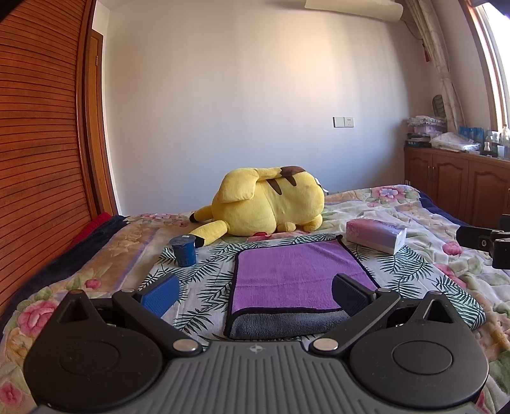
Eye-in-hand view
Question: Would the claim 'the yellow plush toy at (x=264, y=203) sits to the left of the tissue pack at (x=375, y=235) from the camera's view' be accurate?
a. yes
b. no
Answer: a

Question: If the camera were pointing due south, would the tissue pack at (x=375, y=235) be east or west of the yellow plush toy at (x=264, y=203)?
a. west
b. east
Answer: a

